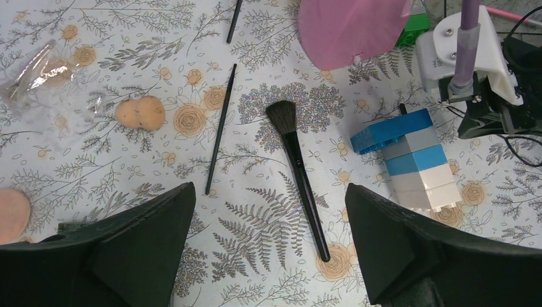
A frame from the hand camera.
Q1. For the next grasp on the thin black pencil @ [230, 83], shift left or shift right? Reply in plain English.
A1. The lateral correction needed for the thin black pencil @ [230, 83] is to the left.

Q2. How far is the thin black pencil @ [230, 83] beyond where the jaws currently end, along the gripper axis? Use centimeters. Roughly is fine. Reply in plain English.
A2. Only counting the approach direction, the thin black pencil @ [230, 83] is forward of the fingertip plane by 21 cm.

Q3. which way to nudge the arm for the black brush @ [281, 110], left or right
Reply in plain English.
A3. To center on the black brush @ [281, 110], the arm must translate right.

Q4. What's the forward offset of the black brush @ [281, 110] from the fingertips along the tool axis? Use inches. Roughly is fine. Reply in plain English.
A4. Ignoring sideways offset, the black brush @ [281, 110] is ahead of the fingertips along the tool axis by 7 in.

